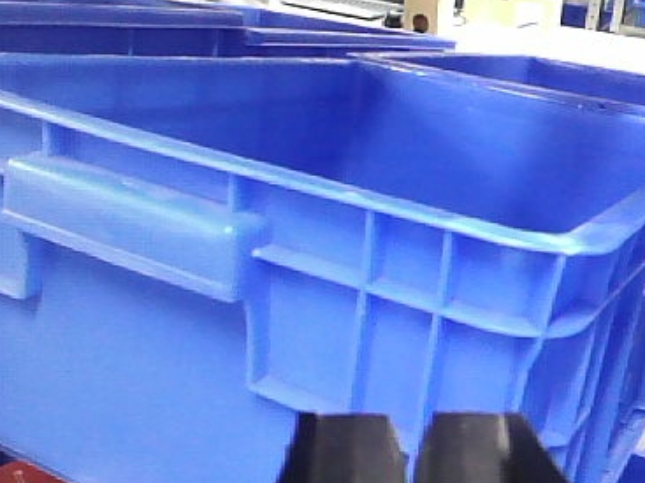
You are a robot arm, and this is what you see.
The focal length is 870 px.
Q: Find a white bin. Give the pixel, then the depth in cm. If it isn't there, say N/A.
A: N/A
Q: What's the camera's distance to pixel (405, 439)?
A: 28.8 cm
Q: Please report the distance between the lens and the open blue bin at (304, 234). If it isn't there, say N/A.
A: 28.3 cm
